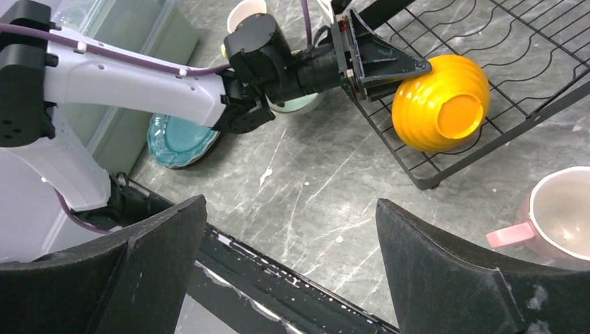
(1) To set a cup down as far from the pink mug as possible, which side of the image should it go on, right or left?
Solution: left
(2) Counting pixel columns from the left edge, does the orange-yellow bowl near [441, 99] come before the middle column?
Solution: no
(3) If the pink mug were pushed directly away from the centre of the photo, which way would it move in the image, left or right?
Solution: right
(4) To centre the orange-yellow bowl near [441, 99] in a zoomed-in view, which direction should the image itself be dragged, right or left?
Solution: left
